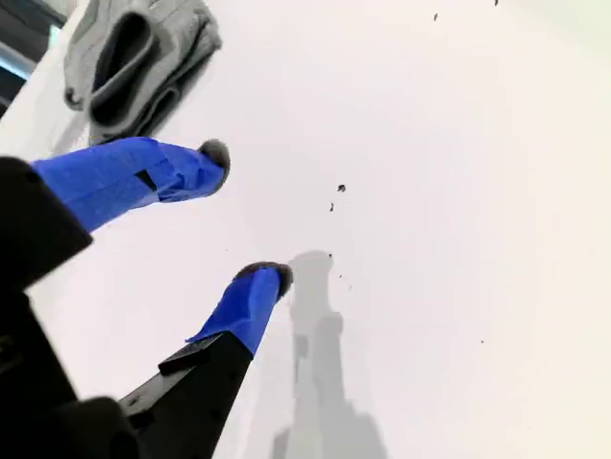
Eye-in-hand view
- closest to lens, the point at <285, 111> or the point at <93, 368>: The point at <285, 111>
- the point at <272, 391> range from camera: 0.16 m
- closer: the point at <66, 289> or the point at <494, 204>: The point at <494, 204>
- estimated depth of the point at <424, 218>: 0.14 m
- measured depth of the point at <525, 154>: 0.13 m
- range the point at <285, 111> to the point at <525, 154>: 0.12 m
- measured distance the point at <66, 289> to the point at <424, 218>: 0.26 m
